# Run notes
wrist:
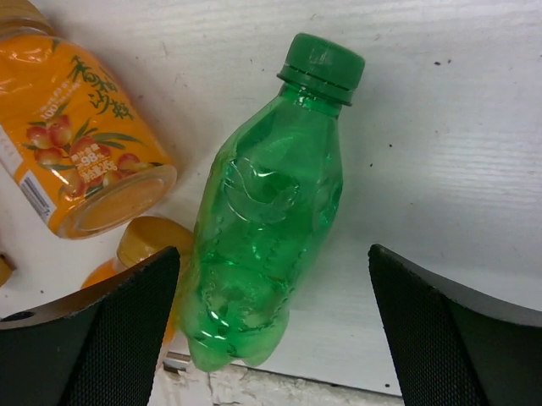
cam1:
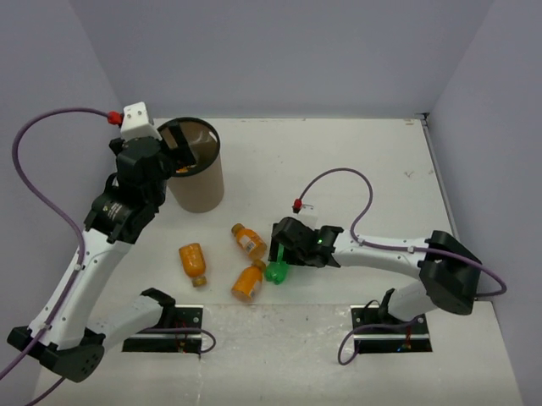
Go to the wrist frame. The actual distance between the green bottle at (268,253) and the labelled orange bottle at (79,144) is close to 3.5 inches.
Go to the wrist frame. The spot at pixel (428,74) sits 5.6 inches from the camera.
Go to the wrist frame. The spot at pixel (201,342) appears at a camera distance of 6.5 inches.
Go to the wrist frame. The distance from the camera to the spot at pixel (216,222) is 5.6 inches.
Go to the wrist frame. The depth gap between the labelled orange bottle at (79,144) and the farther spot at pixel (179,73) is 1.5 inches.
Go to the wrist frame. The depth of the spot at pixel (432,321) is 3.5 inches.
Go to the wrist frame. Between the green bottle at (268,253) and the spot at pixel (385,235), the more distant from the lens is the spot at pixel (385,235).
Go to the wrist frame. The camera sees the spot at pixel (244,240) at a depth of 5.5 inches.
